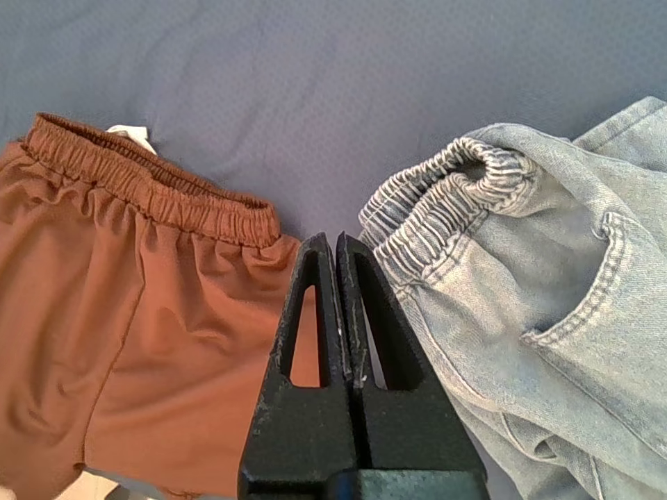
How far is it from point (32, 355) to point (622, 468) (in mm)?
516

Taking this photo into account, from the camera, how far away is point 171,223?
0.420 m

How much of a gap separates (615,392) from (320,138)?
31.5 cm

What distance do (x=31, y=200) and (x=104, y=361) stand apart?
0.182 metres

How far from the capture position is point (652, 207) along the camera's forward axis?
0.337 meters

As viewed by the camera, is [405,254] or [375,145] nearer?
[405,254]

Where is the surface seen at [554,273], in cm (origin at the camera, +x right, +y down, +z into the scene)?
(16.2, 1.8, 34.3)

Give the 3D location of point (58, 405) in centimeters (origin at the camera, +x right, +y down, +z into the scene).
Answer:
(-28.6, 16.2, 43.6)

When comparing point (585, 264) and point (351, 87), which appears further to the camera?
point (351, 87)

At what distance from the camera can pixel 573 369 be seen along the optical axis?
331mm

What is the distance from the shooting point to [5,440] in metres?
0.442

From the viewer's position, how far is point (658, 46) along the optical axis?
39.5 centimetres

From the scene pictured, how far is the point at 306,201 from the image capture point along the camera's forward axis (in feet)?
1.429

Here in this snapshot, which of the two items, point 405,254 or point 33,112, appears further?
point 33,112

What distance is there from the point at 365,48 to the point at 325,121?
79 mm

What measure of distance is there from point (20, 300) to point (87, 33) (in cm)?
30.2

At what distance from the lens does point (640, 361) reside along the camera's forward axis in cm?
29.6

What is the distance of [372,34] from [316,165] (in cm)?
13.6

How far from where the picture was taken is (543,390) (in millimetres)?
317

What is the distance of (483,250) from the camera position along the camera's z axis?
344 millimetres

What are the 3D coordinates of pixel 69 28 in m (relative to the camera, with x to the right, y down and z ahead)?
(-0.299, -0.251, 0.478)
